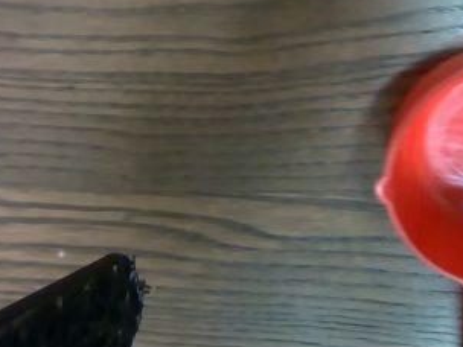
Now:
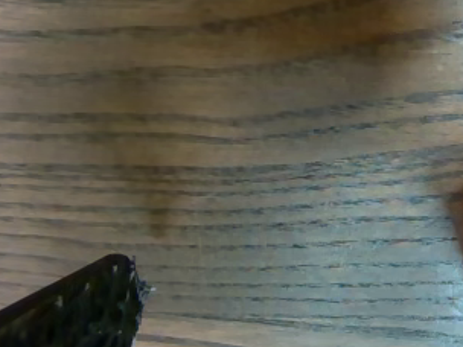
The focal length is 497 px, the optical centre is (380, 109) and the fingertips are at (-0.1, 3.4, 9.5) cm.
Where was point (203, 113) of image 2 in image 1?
[219, 35]
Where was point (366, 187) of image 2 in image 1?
[321, 87]
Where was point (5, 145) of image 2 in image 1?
[83, 58]
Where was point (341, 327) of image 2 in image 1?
[303, 200]
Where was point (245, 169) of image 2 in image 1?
[243, 75]
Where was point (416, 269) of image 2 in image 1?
[353, 150]
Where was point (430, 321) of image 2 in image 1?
[364, 194]
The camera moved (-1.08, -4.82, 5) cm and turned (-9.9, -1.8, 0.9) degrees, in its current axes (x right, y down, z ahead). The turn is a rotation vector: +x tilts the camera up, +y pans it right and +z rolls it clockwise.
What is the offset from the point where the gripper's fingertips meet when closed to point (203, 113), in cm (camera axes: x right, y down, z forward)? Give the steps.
Match in image 1: (219, 35)
Lens distortion: small
Corrected for the turn = (219, 35) rotated by (9.9, 1.8, -0.9) degrees = (228, -52)
Parallax in y = -52 - 113 = -165 px
Pixels from centre = -52 - 109 = -161 px
Depth = (focal length * move down - pixels from centre * move ahead) / parallax = (497 * (-4.82) - (-161) * 5) / (-165) = (-2395.54 - (-805)) / (-165) = -1590.54 / (-165) = 9.6 cm
Right of the camera = (x - centre x) * depth / focal length = (203 - 380) * 9.6 / 497 = -3.4 cm
Down from the camera = (y - centre y) * depth / focal length = (113 - 109) * 9.6 / 497 = 0.1 cm
From the fingertips = (right, down, depth) - fingertips = (-3.4, 0.1, 9.6) - (-0.1, 3.4, 9.5) = (-3.3, -3.3, 0.1) cm
Between the fingers? no
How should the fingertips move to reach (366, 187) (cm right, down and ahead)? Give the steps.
Match in image 1: (321, 87)
Lens distortion: small
Corrected for the turn = (321, 87) rotated by (9.9, 1.8, -0.9) degrees = (335, 0)
Parallax in y = 0 - 187 = -187 px
Pixels from centre = 0 - 109 = -109 px
Depth = (focal length * move down - pixels from centre * move ahead) / parallax = (497 * (-4.82) - (-109) * 5) / (-187) = (-2395.54 - (-545)) / (-187) = -1850.54 / (-187) = 9.9 cm
Right of the camera = (x - centre x) * depth / focal length = (366 - 380) * 9.9 / 497 = -0.3 cm
Down from the camera = (y - centre y) * depth / focal length = (187 - 109) * 9.9 / 497 = 1.6 cm
From the fingertips = (right, down, depth) - fingertips = (-0.3, 1.6, 9.9) - (-0.1, 3.4, 9.5) = (-0.2, -1.8, 0.4) cm
Between the fingers? maybe
